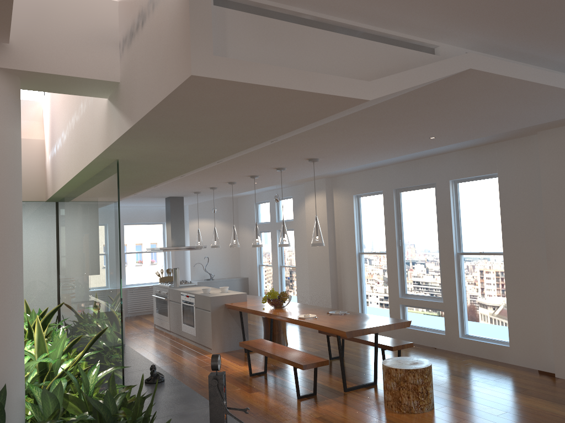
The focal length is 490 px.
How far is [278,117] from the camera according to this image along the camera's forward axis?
2.53 metres

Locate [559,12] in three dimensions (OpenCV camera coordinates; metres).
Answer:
(1.38, -0.99, 2.45)

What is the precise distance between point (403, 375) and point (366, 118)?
2378 millimetres

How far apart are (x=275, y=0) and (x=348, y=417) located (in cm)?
364

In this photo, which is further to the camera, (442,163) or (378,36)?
(442,163)

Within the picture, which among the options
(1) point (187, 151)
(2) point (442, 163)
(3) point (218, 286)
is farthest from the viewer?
(3) point (218, 286)

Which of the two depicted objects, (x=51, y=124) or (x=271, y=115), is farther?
(x=51, y=124)

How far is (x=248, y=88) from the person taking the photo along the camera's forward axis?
202 centimetres

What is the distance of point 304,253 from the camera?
32.0ft

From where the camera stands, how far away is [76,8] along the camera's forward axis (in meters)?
2.71

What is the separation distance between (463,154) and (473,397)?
10.2 feet

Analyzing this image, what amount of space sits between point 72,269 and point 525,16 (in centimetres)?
492

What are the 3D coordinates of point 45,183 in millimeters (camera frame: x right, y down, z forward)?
(-3120, -374, 6442)

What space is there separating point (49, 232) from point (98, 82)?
4395 millimetres

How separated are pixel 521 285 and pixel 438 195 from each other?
1648 millimetres

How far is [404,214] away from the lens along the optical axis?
7.51 meters

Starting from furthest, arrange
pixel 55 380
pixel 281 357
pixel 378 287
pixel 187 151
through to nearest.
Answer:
pixel 378 287 → pixel 281 357 → pixel 187 151 → pixel 55 380

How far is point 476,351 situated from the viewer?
634 cm

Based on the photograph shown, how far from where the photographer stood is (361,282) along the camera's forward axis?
8360 mm

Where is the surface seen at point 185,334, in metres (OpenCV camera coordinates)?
(-1.60, 2.04, 8.09)

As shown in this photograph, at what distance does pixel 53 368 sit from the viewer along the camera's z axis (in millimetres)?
3545

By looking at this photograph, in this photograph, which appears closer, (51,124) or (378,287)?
(51,124)

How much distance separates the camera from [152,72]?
2.26 meters
